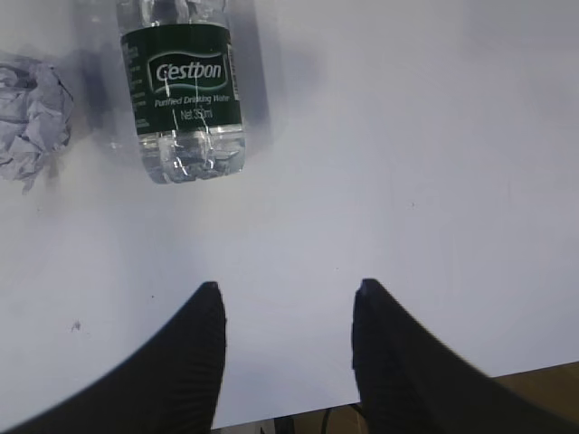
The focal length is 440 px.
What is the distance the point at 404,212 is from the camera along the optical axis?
0.311 meters

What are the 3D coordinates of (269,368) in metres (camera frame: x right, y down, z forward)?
(-0.016, 0.123, 0.325)

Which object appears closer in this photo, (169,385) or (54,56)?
(169,385)

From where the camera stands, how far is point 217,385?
0.350 ft

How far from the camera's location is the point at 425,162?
1.003 ft

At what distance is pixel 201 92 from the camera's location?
0.238 meters

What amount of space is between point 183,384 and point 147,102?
192mm

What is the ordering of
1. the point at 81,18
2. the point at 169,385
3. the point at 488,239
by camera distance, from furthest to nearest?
1. the point at 488,239
2. the point at 81,18
3. the point at 169,385

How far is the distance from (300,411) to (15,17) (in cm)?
33.0

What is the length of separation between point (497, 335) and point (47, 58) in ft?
1.191

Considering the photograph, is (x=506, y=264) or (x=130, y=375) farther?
(x=506, y=264)

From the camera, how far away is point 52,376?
0.318 meters

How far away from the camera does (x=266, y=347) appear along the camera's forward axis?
32.3 cm

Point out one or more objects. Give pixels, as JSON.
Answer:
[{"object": "water bottle", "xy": [185, 86]}]

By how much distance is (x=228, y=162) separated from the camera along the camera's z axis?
0.251 m

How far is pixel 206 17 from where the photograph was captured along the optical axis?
23.9cm

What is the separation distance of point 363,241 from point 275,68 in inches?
5.23

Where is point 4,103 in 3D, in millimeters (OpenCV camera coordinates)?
(-154, -52, 240)
